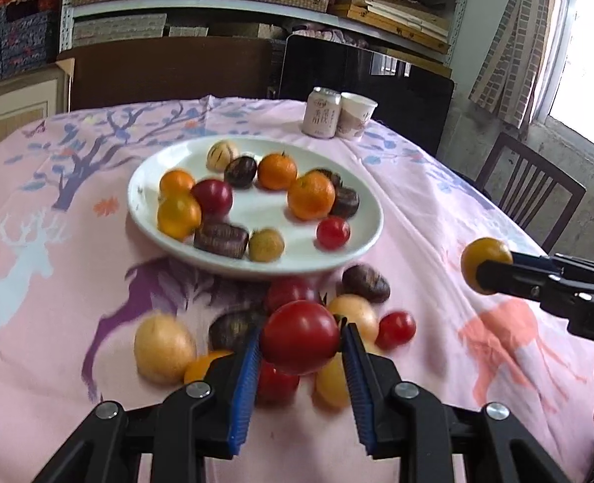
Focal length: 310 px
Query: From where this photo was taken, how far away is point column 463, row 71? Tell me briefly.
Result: The distance between the lens and point column 463, row 71 is 1373 mm.
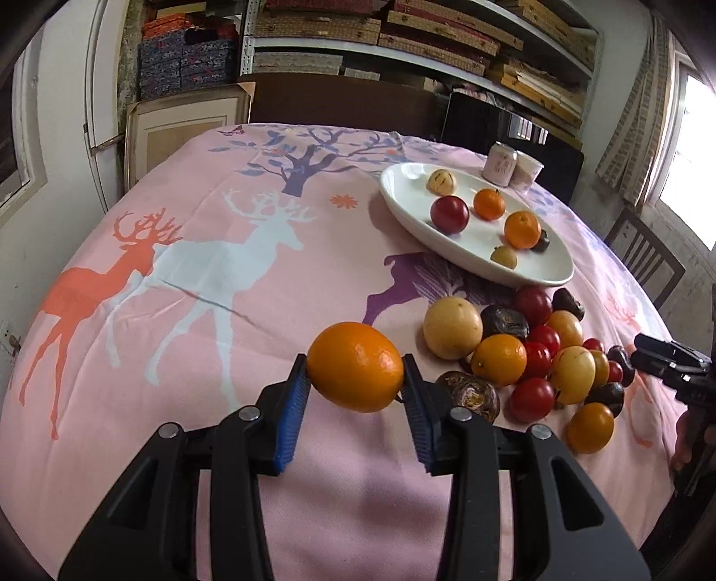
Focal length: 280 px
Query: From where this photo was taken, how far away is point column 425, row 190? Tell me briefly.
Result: The distance between the lens and point column 425, row 190 is 356 mm.
